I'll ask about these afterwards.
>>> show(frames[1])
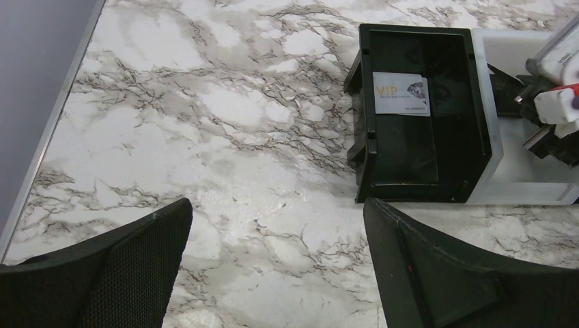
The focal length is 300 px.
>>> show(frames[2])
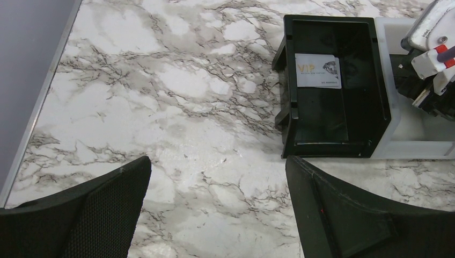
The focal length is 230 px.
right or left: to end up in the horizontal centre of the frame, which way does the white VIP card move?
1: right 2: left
2
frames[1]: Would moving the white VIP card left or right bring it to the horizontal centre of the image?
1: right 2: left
2
